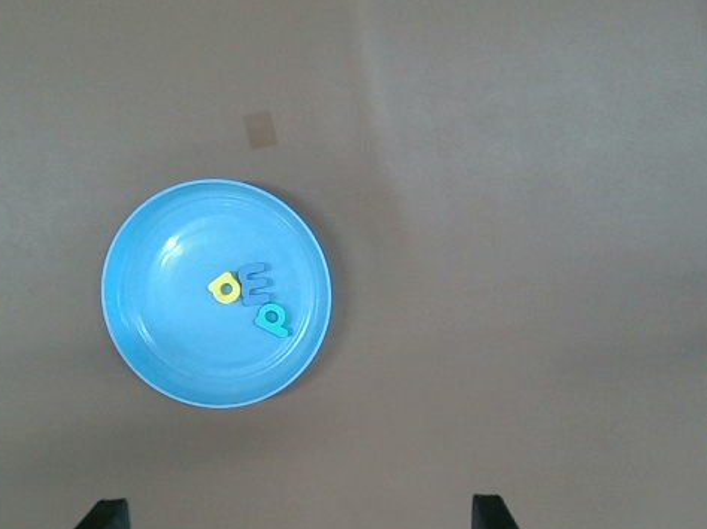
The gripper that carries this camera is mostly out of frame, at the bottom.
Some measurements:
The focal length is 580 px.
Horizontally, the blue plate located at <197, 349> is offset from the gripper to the left.
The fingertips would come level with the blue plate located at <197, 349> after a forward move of 35.6 cm.
